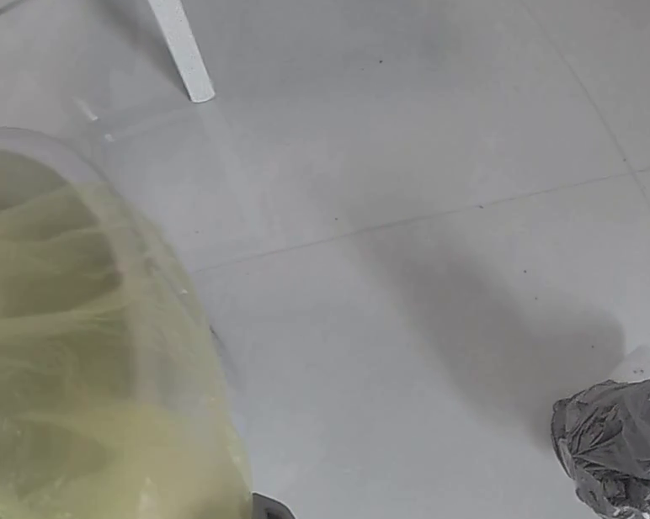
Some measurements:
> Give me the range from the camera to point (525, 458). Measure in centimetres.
Around 31.7 cm.
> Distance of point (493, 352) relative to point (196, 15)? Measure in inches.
~20.0 in
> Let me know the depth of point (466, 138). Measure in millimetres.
The camera is 418 mm from point (466, 138).
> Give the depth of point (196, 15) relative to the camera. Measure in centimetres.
It's 50.1 cm away.
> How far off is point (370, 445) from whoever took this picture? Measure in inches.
Looks like 12.7 in.
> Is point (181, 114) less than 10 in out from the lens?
no
